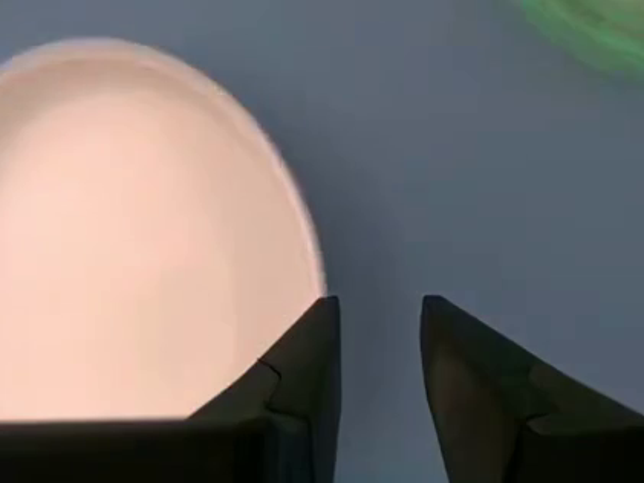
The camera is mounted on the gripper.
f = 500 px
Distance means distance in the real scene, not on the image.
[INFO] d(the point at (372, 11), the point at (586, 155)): 0.081 m.
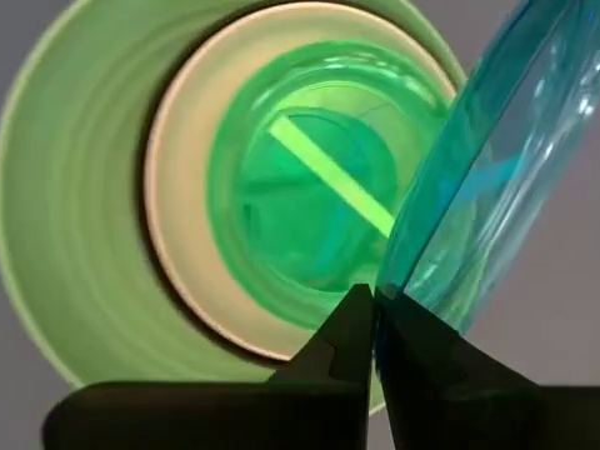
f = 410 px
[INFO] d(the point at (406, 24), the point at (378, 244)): 0.127 m.
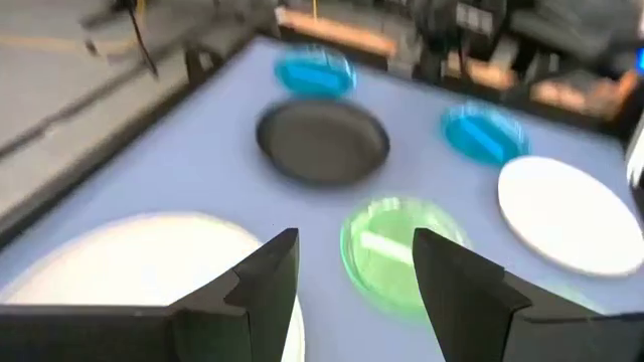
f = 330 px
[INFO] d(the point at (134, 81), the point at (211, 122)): 2.071 m.
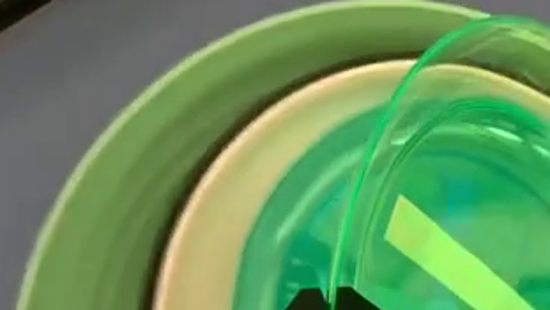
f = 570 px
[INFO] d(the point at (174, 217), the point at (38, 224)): 0.054 m.
